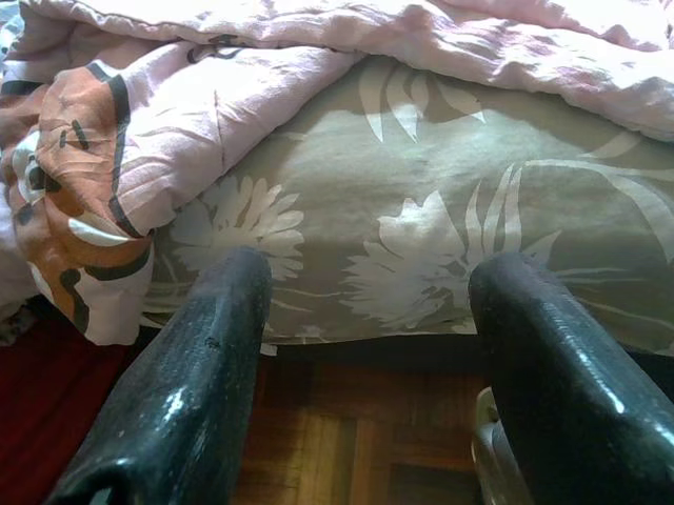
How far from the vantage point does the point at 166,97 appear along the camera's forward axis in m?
0.282

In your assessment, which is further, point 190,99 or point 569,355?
point 190,99

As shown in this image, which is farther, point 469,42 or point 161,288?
point 161,288

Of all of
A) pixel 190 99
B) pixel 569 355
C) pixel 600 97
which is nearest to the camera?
pixel 569 355

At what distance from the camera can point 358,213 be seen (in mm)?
285

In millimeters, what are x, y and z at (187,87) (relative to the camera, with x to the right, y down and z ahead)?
(-98, -110, 281)

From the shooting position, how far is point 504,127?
0.872 feet

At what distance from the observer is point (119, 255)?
0.892 ft

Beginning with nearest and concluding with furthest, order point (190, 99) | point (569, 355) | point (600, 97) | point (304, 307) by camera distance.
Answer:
point (569, 355) → point (600, 97) → point (190, 99) → point (304, 307)

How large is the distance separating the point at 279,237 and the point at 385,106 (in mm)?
116

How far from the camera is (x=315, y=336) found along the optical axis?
41.6 centimetres

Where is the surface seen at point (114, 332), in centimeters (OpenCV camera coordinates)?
(-15.9, 5.8, 30.5)

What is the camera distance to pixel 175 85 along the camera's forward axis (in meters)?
0.285

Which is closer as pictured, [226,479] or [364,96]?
[226,479]

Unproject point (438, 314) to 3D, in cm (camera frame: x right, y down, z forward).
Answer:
(8.9, 5.3, 36.3)

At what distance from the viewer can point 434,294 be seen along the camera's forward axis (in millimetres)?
329

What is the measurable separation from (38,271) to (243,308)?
0.283 metres

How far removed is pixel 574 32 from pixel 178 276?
0.328 metres

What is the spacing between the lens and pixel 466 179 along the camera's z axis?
0.269 metres

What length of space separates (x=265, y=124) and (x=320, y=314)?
170 mm

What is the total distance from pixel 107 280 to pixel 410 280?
0.679ft

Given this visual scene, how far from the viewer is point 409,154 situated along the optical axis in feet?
0.912
